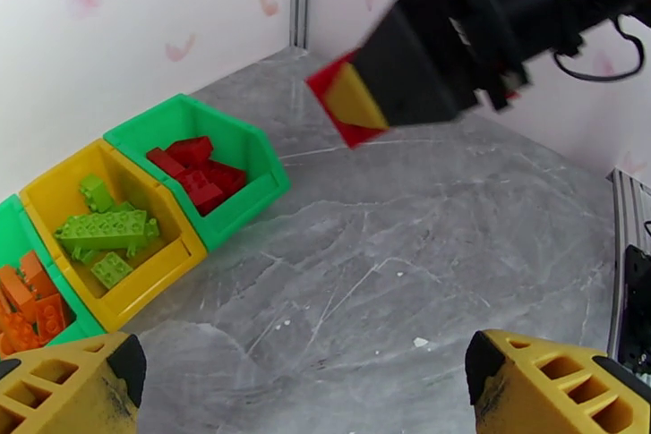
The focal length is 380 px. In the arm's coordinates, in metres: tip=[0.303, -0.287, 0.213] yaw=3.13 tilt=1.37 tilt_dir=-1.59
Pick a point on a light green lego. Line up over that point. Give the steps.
Light green lego: pixel (110, 270)
Where the gripper would land: below the image
Gap right in the image ≈ -0.179 m
Gap up in the image ≈ 0.141 m
Image right, in the arm's axes = (cos(yaw), sin(yaw)) = (cos(3.13), sin(3.13)) = (-1.000, 0.012)
Image up, in the arm's axes = (-sin(yaw), cos(yaw)) = (-0.012, -1.000)
Move = gap right × image right + gap up × image up = -0.179 × (-1.000, 0.012) + 0.141 × (-0.012, -1.000) = (0.177, -0.143) m
Target = tip + move = (0.303, -0.287) + (0.177, -0.143) = (0.480, -0.430) m
Length of the move = √(0.177² + (-0.143)²) = 0.228 m
Lined up already (within 0.02 m)? 0.228 ≥ 0.02, so no
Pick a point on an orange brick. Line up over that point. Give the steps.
Orange brick: pixel (18, 293)
Where the gripper would land: below the image
Gap right in the image ≈ -0.270 m
Gap up in the image ≈ 0.088 m
Image right, in the arm's axes = (cos(yaw), sin(yaw)) = (cos(3.13), sin(3.13)) = (-1.000, 0.012)
Image up, in the arm's axes = (-sin(yaw), cos(yaw)) = (-0.012, -1.000)
Move = gap right × image right + gap up × image up = -0.270 × (-1.000, 0.012) + 0.088 × (-0.012, -1.000) = (0.269, -0.091) m
Target = tip + move = (0.303, -0.287) + (0.269, -0.091) = (0.572, -0.378) m
Length of the move = √(0.269² + (-0.091)²) = 0.284 m
Lined up already (within 0.02 m)? 0.284 ≥ 0.02, so no
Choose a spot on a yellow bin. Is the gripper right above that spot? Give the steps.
Yellow bin: pixel (50, 199)
Where the gripper would land: below the image
Gap right in the image ≈ -0.273 m
Gap up in the image ≈ 0.200 m
Image right, in the arm's axes = (cos(yaw), sin(yaw)) = (cos(3.13), sin(3.13)) = (-1.000, 0.012)
Image up, in the arm's axes = (-sin(yaw), cos(yaw)) = (-0.012, -1.000)
Move = gap right × image right + gap up × image up = -0.273 × (-1.000, 0.012) + 0.200 × (-0.012, -1.000) = (0.271, -0.203) m
Target = tip + move = (0.303, -0.287) + (0.271, -0.203) = (0.574, -0.490) m
Length of the move = √(0.271² + (-0.203)²) = 0.339 m
Lined up (within 0.02 m)? 0.339 ≥ 0.02, so no
